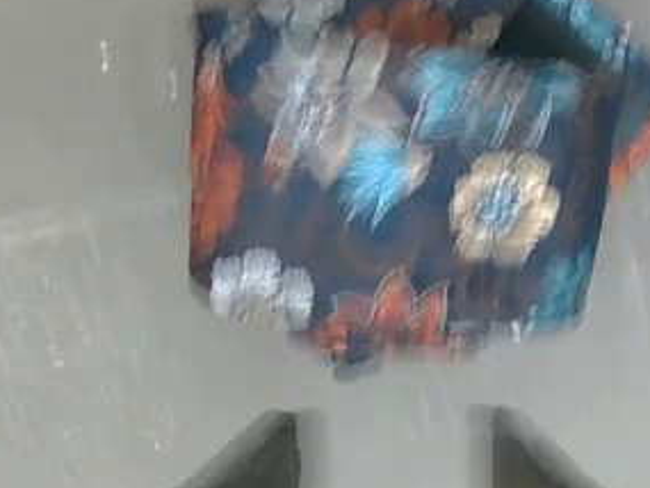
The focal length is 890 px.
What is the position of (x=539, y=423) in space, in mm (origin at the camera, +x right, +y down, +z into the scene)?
(67, 56, 273)

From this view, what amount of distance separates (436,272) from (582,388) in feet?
0.285

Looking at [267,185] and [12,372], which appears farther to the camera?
[12,372]

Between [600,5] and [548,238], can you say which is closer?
[548,238]

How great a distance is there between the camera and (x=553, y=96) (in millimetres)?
204

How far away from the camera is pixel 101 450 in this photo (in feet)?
0.941

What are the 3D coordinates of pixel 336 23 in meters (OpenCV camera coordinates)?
(0.004, -0.060, 0.252)

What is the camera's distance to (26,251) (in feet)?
0.909

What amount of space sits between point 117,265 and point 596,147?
0.478 feet

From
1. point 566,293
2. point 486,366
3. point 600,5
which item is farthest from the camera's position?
point 486,366

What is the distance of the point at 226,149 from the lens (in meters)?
0.211

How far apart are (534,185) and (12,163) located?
6.12 inches

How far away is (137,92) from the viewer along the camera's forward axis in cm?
26.6

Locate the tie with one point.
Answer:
[409, 165]

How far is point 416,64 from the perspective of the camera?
197 mm

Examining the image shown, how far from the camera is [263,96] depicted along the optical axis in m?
0.206

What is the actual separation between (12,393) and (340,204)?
5.53 inches

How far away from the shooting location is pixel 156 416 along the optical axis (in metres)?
0.283
